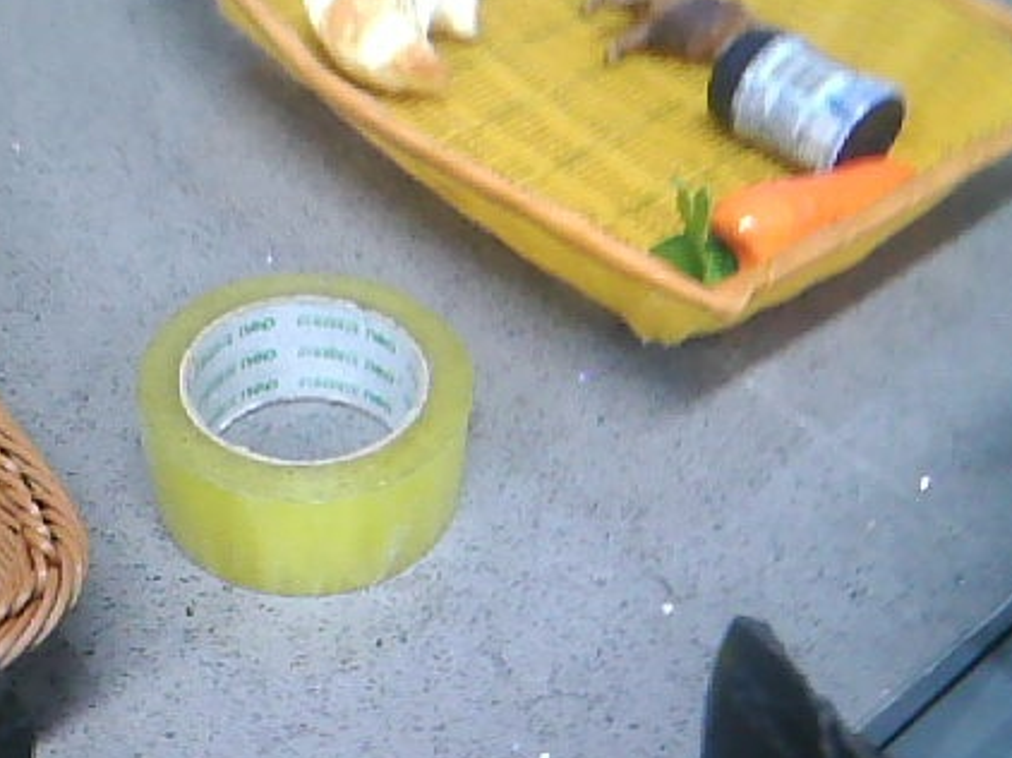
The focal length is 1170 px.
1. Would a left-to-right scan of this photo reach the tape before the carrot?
Yes.
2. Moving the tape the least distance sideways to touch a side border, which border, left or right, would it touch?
Left.
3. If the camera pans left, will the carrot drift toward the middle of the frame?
No.
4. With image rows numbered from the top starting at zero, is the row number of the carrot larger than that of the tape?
No.
